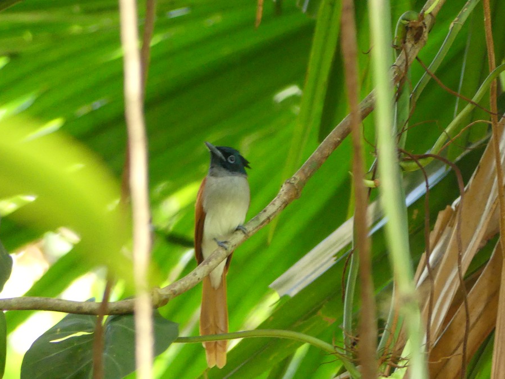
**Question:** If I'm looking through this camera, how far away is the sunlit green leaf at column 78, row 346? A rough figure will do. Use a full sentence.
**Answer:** The image puts the sunlit green leaf at column 78, row 346 at a depth of 78 cm.

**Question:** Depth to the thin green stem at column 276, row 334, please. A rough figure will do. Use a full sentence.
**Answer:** The range from the camera to the thin green stem at column 276, row 334 is 77 cm.

